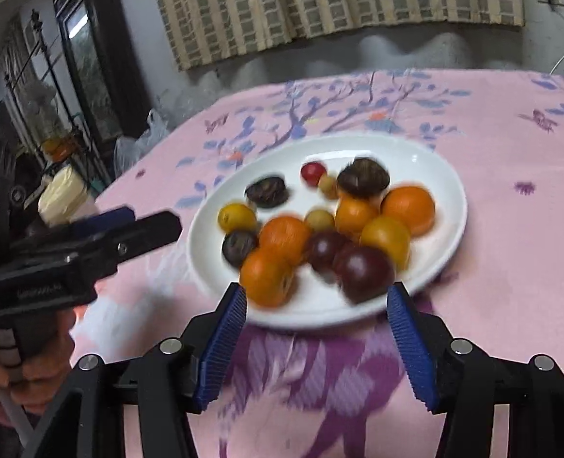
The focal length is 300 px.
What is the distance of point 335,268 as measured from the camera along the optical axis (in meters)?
0.184

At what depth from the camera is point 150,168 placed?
0.538 metres

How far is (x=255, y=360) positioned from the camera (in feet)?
0.655

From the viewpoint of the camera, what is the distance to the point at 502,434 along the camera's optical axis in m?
0.102

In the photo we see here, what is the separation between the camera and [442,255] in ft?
0.576

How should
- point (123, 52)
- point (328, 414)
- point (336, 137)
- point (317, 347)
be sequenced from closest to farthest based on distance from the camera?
point (328, 414) < point (317, 347) < point (336, 137) < point (123, 52)

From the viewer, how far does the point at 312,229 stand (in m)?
0.242

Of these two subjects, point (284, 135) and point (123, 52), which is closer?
point (284, 135)

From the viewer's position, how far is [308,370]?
0.598 feet

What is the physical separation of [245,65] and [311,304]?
121.9 cm

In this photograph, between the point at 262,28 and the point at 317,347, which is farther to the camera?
the point at 262,28

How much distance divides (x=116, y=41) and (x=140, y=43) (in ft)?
0.495

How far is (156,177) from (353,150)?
1.141 feet

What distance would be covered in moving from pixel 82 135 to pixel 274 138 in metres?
2.077

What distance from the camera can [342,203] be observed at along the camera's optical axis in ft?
0.776

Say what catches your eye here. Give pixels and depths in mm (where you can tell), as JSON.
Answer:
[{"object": "small tan fruit", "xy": [328, 186]}, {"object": "dark round fruit", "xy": [362, 178], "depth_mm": 221}, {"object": "white plate", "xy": [442, 174], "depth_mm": 242}, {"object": "lidded jar", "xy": [61, 192], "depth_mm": 315}]

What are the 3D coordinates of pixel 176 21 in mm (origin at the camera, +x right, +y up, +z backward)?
(-513, 923, -1054)

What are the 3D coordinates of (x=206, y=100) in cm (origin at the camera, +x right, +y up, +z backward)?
(-36.8, 59.2, -127.3)
